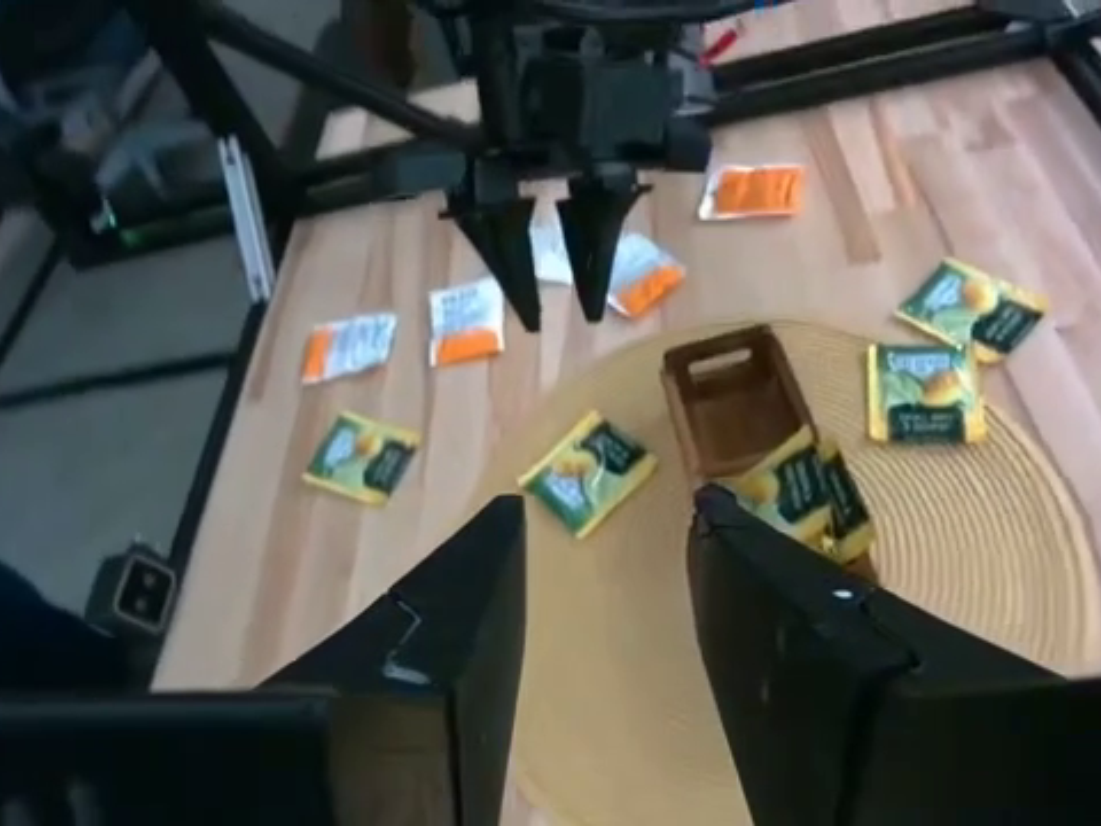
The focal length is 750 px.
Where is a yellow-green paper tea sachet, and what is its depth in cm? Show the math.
Pixel: (969, 308)
Edges: (923, 282), (1024, 336)
Apparent size = sqrt((1024 - 923)^2 + (336 - 282)^2) = 115 px
Real size ≈ 7.4 cm
Depth = focal length * real size / apparent size = 750 * 7.4 / 115 = 48.3 cm
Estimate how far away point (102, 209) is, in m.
0.821
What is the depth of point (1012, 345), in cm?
48.5
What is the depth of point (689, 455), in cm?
44.9
